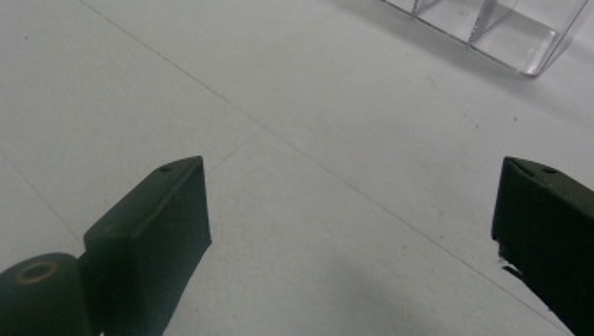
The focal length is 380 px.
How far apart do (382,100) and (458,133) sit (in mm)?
43

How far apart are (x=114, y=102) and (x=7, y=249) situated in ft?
0.277

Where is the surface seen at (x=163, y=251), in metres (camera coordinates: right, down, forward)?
(-0.026, 0.016, 0.075)

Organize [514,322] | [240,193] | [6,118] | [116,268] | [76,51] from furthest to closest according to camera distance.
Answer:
[76,51] → [6,118] → [240,193] → [514,322] → [116,268]

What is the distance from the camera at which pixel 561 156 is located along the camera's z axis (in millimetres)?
183

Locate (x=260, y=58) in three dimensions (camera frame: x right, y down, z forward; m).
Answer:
(-0.022, -0.065, 0.226)

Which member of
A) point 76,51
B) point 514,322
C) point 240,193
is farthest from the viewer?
point 76,51

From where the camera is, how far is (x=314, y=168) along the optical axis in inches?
7.15

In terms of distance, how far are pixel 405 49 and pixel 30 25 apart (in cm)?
23.5

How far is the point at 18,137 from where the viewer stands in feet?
0.633

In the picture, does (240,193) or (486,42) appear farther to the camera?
(486,42)

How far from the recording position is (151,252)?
0.070 metres

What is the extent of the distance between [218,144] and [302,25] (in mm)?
106

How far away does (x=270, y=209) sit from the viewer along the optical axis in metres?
0.170

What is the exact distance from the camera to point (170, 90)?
0.694 feet

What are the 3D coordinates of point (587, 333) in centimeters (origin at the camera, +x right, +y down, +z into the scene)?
(5.4, 3.1, 6.9)

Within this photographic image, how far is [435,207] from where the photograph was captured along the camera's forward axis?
0.169 metres

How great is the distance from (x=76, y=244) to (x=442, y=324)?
0.489 feet

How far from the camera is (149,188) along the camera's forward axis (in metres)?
0.081

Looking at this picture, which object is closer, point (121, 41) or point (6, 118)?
point (6, 118)

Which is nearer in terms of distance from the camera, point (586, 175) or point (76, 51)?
point (586, 175)

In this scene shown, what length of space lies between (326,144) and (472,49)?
121 millimetres

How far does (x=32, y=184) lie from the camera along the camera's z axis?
178 mm
